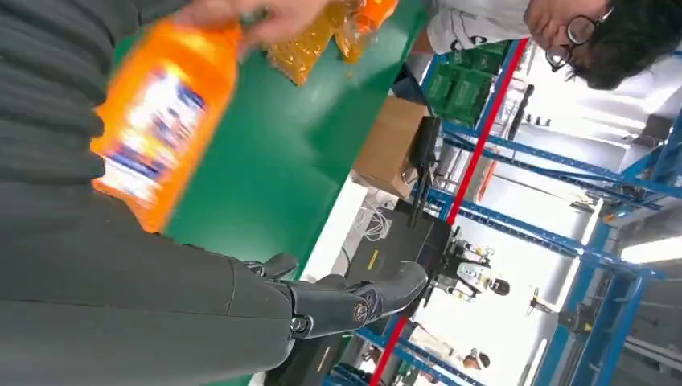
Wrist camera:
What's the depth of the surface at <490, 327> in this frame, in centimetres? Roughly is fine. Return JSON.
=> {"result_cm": 378}
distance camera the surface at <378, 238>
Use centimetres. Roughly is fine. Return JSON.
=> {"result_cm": 106}
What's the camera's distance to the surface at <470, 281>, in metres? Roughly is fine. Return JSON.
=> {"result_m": 3.75}
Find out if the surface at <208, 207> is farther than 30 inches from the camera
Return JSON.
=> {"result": false}
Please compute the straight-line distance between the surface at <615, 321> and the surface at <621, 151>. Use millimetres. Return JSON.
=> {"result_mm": 3803}
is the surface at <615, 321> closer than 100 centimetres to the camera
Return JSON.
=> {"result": false}
